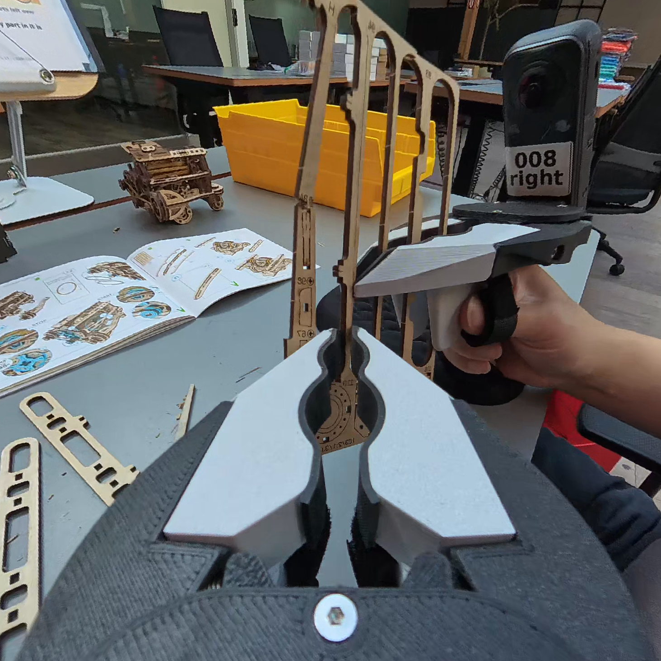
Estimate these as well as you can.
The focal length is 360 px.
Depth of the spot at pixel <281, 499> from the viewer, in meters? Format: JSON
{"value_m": 0.068}
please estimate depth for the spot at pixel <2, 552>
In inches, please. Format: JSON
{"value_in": 6.5}
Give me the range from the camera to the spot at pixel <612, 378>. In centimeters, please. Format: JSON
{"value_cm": 22.8}
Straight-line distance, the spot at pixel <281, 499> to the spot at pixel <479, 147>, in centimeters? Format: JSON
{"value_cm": 185.8}
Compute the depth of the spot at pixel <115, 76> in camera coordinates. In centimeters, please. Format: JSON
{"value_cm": 408.9}
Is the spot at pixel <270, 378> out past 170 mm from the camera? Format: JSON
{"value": false}
